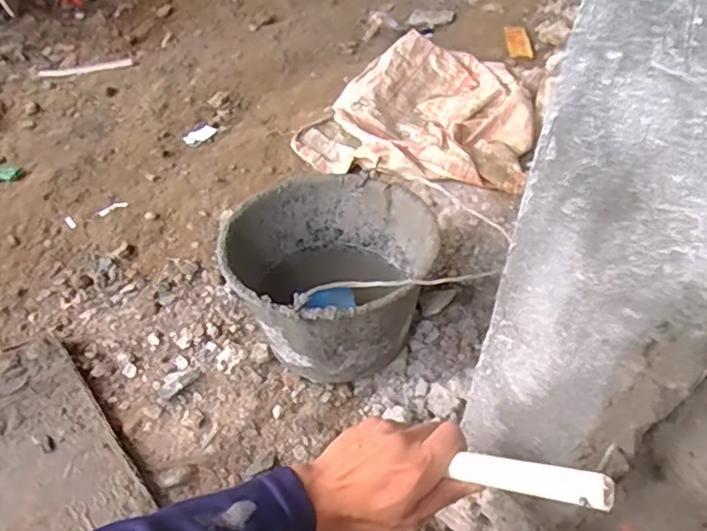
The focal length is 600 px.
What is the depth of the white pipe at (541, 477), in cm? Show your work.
Opposite edges: (451, 461), (615, 494)
Physical size ≈ 11.1 cm
Size in the image = √((615 - 451)² + (494 - 461)²) = 167 px
Depth = focal length · physical size / size in the image = 600 · 11.1 / 167 = 39.9 cm
